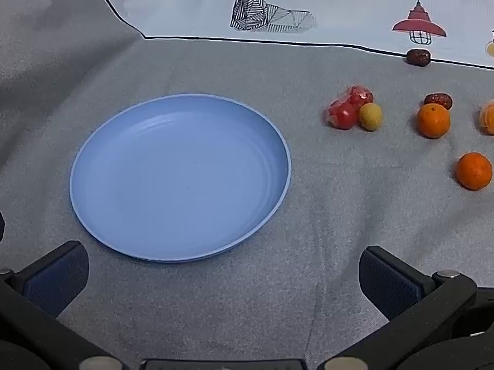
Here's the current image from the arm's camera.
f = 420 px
(1) Placing cropped thumbnails of the orange at (x=474, y=172) and the red fruit at (x=341, y=114) side by side in their original left-to-right order, which would be at the right end, the red fruit at (x=341, y=114) or the orange at (x=474, y=172)?
A. the orange B. the red fruit
Solution: A.
(2) In a pixel editor, which arrow, right or left, would you hold to drag a marker placed on the red fruit at (x=341, y=114) over to the orange at (x=474, y=172)?
A. right B. left
Solution: A.
(3) Which would need a smaller patch of clear table to be put down, the blue plate at (x=177, y=177) or the orange at (x=474, y=172)?
A. the orange B. the blue plate
Solution: A.
(4) With a single light equally far from each, which of the orange at (x=474, y=172) or the blue plate at (x=177, y=177) would shade a tinier patch of the surface behind it?
A. the orange B. the blue plate
Solution: A.
